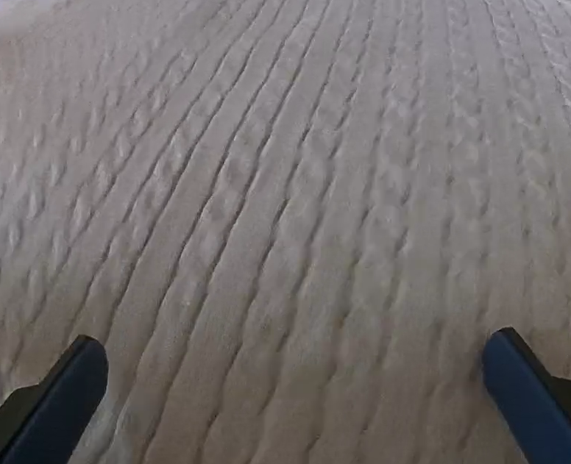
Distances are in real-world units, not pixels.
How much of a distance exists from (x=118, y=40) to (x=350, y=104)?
17.1cm

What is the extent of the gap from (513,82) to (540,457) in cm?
16.8

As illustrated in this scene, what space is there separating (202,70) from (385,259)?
0.461 feet

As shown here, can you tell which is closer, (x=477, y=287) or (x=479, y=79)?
(x=477, y=287)

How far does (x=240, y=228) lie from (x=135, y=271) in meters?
0.038

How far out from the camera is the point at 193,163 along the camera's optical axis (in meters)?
0.169

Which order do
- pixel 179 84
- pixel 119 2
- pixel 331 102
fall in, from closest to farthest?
pixel 331 102
pixel 179 84
pixel 119 2

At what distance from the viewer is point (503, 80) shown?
7.23 inches

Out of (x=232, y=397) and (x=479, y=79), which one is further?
(x=479, y=79)

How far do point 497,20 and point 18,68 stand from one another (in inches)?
12.35

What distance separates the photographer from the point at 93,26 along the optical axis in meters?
0.285

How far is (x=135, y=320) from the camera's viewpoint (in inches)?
5.13

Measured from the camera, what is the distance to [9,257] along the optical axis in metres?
0.152

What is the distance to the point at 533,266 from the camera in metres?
0.124

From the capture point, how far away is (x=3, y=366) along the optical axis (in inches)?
4.83

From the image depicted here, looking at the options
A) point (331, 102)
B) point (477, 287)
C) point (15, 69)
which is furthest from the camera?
point (15, 69)

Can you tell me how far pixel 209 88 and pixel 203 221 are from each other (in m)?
0.083

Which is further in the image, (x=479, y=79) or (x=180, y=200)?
(x=479, y=79)

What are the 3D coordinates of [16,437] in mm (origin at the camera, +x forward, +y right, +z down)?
(66, -49, 38)

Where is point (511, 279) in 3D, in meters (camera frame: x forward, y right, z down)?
(0.122, 0.067, 0.015)

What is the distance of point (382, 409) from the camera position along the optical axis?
10.6 cm

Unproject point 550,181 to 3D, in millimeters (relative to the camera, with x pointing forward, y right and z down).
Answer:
(143, 96, -17)

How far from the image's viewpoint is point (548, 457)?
0.070m
